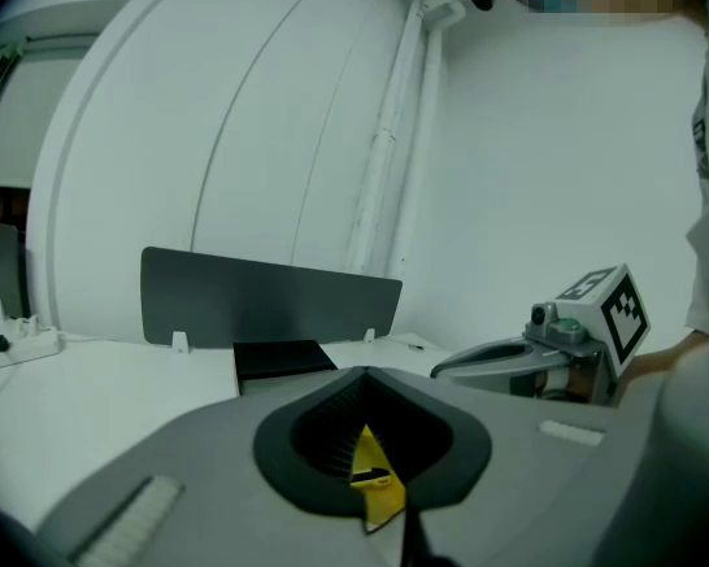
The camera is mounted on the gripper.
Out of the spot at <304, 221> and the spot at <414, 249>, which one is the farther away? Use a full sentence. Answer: Comparing how far the spot at <304, 221> and the spot at <414, 249> are from the camera, the farther is the spot at <414, 249>.
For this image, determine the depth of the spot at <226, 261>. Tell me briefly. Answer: The depth at the spot at <226, 261> is 41.2 cm.
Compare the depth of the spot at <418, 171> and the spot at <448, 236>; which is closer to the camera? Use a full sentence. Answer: Depth-wise, of the spot at <418, 171> and the spot at <448, 236>, the nearer is the spot at <418, 171>.
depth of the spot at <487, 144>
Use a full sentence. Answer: From where the picture was taken, the spot at <487, 144> is about 69.7 cm away.
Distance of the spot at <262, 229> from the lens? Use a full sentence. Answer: The camera sees the spot at <262, 229> at a depth of 55.6 cm.
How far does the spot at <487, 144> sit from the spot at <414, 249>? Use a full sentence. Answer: The actual distance between the spot at <414, 249> and the spot at <487, 144> is close to 65.1 cm.
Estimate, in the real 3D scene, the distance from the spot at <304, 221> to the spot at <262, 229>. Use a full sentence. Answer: The vector from the spot at <304, 221> to the spot at <262, 229> has a length of 13.7 cm.
